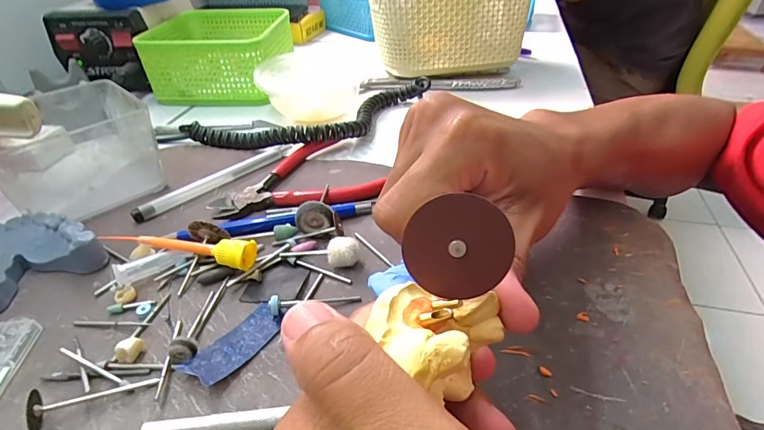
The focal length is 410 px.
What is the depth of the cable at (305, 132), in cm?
36.4
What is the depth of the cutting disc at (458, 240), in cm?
12.2
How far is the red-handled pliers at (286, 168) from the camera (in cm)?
29.3
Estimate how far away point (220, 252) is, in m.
0.232
